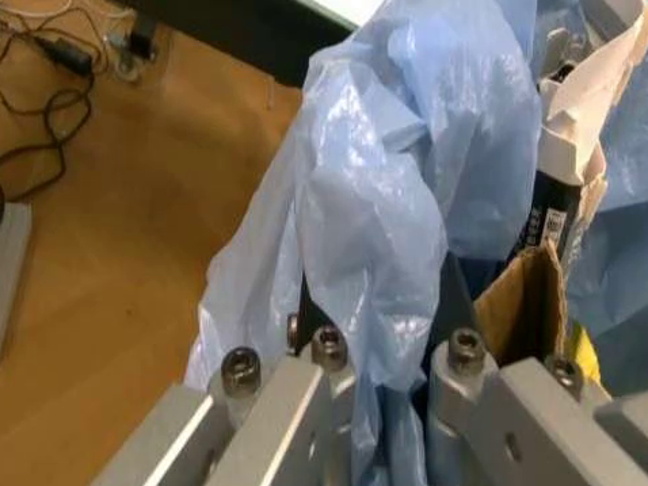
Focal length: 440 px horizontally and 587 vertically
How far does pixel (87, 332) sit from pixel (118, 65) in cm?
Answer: about 63.1 centimeters
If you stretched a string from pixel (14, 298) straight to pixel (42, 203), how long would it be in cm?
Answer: about 18.9 centimeters
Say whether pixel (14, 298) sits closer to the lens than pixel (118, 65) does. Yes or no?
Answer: yes
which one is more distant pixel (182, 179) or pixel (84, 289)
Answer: pixel (182, 179)
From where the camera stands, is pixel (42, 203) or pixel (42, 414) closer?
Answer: pixel (42, 414)
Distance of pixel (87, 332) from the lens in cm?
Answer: about 87.2 centimeters
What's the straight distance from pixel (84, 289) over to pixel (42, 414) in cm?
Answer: about 20.8 centimeters
